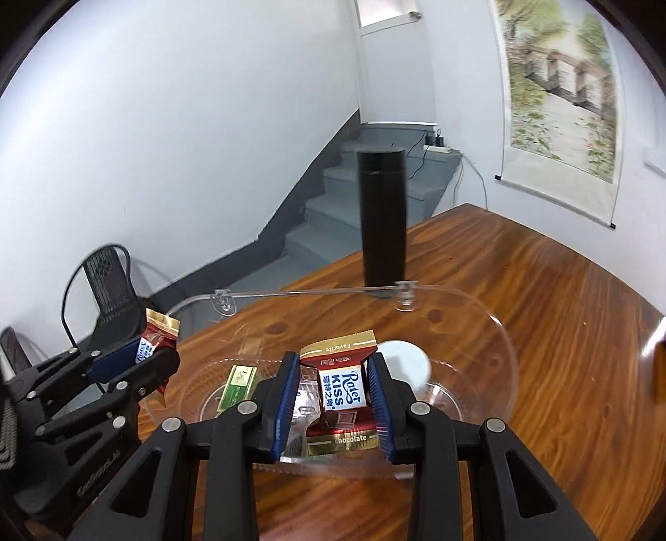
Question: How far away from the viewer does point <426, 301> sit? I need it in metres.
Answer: Approximately 0.36 metres

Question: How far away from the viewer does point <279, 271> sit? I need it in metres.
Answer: Approximately 1.82 metres

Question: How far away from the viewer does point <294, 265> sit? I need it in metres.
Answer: Approximately 1.87 metres

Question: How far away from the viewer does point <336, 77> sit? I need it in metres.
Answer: Approximately 1.48 metres

